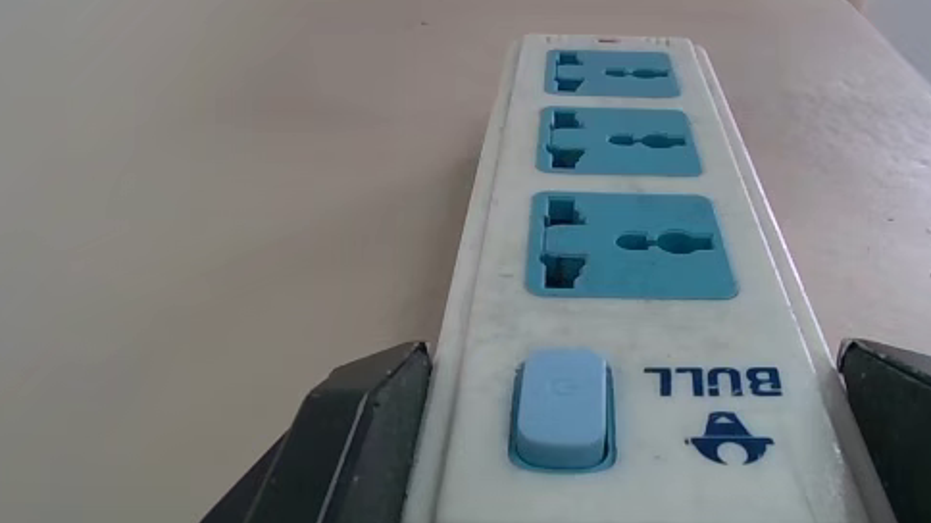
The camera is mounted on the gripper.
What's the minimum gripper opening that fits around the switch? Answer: 0.011 m or so.
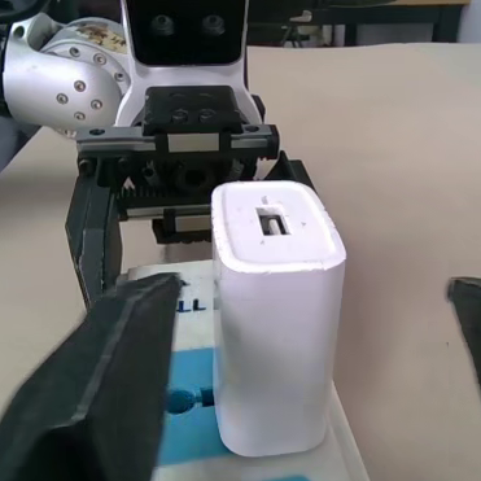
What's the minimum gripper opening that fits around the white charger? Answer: 0.024 m or so.
